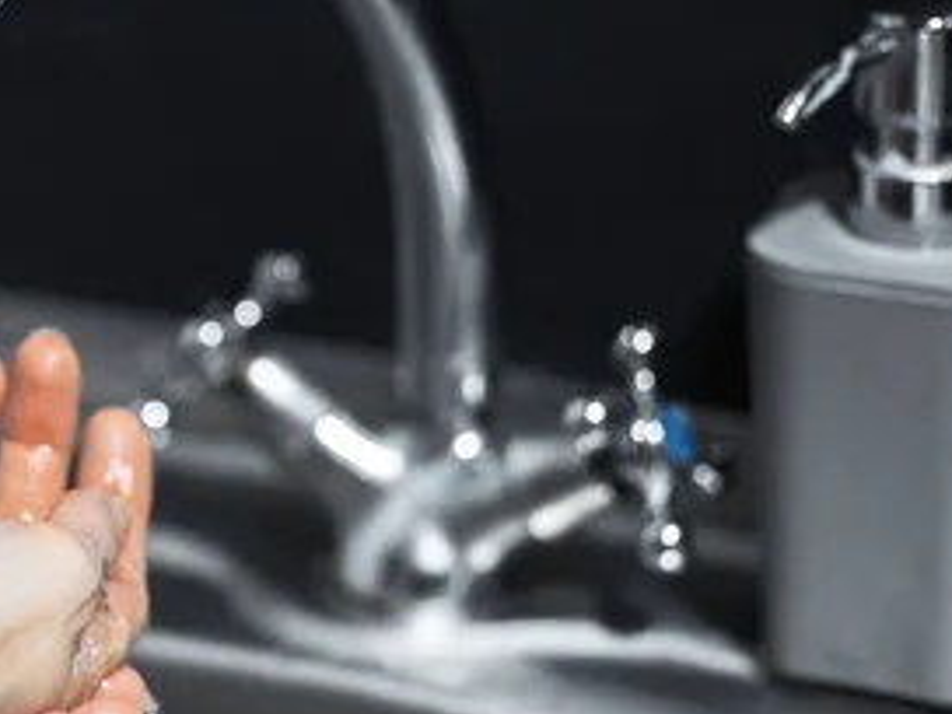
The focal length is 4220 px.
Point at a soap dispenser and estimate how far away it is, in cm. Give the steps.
Location: (908, 379)
Opposite edges: (887, 694), (922, 8)
Size in pixels = sqrt((922 - 887)^2 + (694 - 8)^2) = 687 px
Actual size ≈ 16.8 cm
Depth = focal length * actual size / size in pixels = 4220 * 16.8 / 687 = 103.2 cm
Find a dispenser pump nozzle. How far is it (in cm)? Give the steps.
Location: (904, 124)
Opposite edges: (883, 12), (929, 243)
Size in pixels = sqrt((929 - 883)^2 + (243 - 12)^2) = 236 px
Actual size ≈ 5.7 cm
Depth = focal length * actual size / size in pixels = 4220 * 5.7 / 236 = 101.9 cm
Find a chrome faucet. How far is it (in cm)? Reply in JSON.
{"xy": [421, 152], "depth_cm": 108.3}
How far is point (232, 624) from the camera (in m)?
1.132
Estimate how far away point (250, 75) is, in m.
1.200
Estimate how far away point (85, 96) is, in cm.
122.7
